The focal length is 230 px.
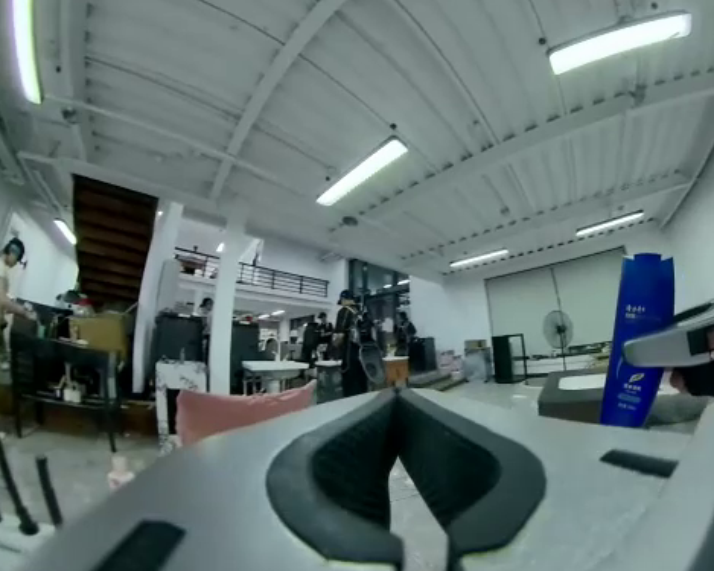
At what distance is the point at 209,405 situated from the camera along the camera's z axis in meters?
0.767

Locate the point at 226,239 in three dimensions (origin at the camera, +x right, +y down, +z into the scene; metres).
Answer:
(-1.667, -0.557, 2.741)

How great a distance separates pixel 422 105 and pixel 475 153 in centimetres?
82.6

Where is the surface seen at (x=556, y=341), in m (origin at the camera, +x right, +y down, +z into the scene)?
(3.897, 1.191, 3.485)

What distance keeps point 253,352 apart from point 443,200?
327.1 cm

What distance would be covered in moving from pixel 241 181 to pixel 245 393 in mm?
2595

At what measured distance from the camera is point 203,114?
5.284ft

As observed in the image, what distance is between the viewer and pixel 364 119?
174.1 cm

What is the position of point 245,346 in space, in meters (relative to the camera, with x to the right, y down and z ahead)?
(-1.456, 0.793, 2.879)

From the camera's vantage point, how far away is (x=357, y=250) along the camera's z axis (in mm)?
4144

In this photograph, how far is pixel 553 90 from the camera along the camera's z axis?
107.7 cm

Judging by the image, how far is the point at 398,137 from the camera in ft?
5.269

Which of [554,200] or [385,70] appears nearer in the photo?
[385,70]

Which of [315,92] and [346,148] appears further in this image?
[346,148]

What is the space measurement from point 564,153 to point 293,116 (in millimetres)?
2822

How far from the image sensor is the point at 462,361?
501.8cm

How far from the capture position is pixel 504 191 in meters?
2.482

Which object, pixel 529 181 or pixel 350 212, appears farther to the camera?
pixel 350 212

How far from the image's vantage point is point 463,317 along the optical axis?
5201 millimetres

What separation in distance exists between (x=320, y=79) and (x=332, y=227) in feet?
7.923

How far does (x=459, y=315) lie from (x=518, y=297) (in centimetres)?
149.8

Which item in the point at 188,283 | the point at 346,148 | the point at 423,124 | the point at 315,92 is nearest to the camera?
the point at 315,92

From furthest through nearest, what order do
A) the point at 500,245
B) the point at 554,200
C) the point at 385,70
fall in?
the point at 500,245
the point at 554,200
the point at 385,70
